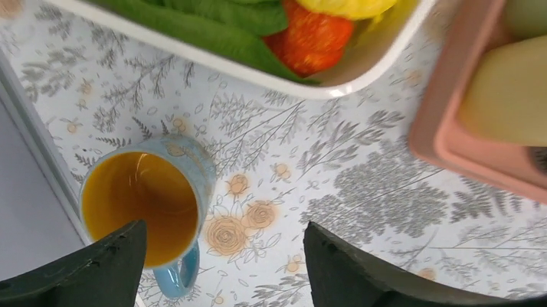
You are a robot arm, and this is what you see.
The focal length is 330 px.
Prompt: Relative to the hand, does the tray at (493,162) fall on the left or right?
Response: Right.

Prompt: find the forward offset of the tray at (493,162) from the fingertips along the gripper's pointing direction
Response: About 0.127 meters.

